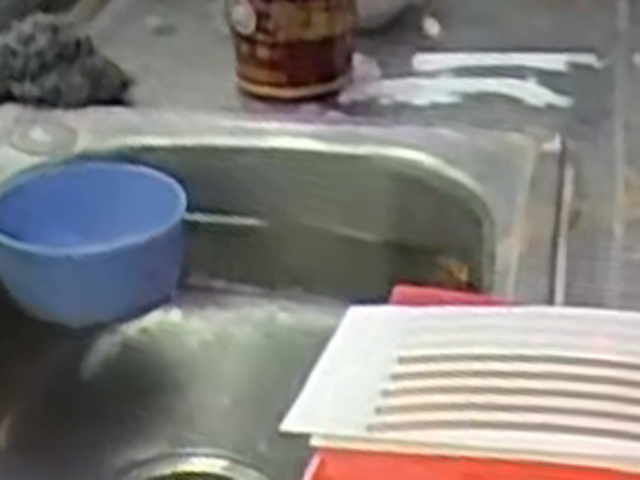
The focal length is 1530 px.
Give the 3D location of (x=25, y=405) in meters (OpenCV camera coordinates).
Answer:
(-0.161, 0.091, 0.839)

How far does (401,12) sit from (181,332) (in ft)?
1.192

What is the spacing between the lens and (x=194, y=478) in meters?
0.775

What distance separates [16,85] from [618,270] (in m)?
0.390

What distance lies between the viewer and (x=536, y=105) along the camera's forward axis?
0.967 metres

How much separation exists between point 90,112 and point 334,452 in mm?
383

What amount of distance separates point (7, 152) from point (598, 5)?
0.455 meters

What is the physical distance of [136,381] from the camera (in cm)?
86.7

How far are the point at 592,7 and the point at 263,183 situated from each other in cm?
32.2

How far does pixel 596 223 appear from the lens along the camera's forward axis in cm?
82.5

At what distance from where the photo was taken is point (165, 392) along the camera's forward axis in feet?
2.852

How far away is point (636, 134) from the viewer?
0.936m

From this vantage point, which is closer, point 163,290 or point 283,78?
point 163,290

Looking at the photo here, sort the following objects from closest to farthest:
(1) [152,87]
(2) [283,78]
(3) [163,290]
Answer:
(3) [163,290] → (2) [283,78] → (1) [152,87]

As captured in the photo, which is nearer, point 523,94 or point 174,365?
point 174,365

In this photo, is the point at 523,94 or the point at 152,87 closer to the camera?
the point at 523,94

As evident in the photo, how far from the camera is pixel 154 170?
869 mm

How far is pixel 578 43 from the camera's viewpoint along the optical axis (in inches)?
40.88

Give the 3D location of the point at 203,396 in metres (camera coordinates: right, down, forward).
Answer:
(-0.062, 0.083, 0.816)

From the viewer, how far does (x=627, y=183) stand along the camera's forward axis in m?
0.861

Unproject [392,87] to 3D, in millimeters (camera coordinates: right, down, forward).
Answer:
(46, -96, 965)

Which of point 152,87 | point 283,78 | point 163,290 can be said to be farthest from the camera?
point 152,87

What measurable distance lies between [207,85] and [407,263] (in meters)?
0.217
